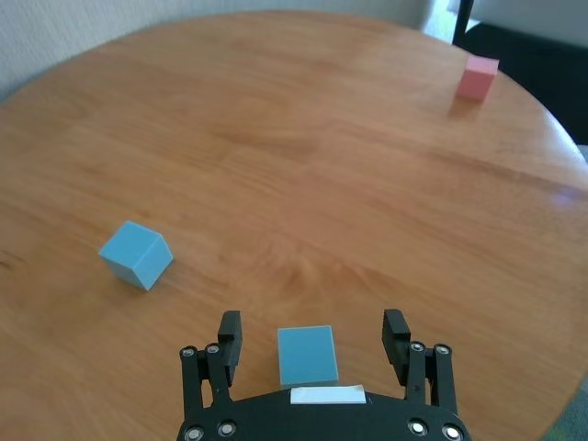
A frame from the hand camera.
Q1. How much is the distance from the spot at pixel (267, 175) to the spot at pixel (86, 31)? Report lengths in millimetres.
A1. About 342 millimeters

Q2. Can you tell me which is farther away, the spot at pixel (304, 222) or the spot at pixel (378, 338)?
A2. The spot at pixel (304, 222)

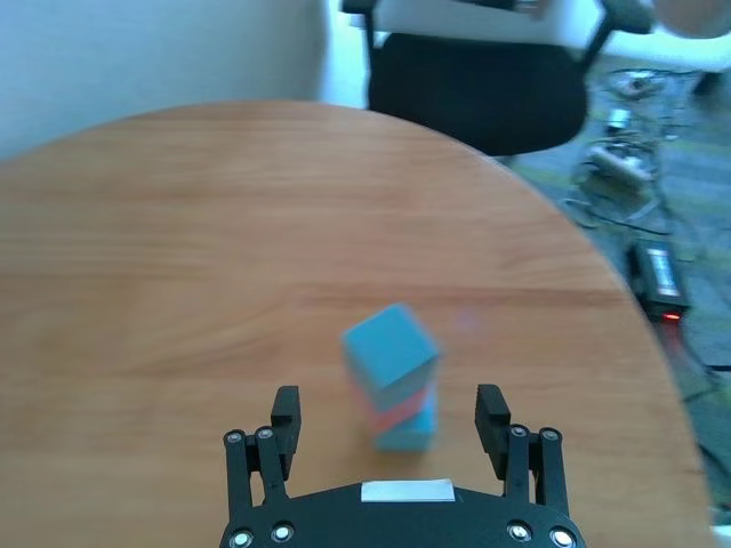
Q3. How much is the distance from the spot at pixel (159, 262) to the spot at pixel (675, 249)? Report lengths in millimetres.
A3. About 1468 millimeters

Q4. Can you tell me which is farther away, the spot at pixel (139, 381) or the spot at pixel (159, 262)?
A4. The spot at pixel (159, 262)

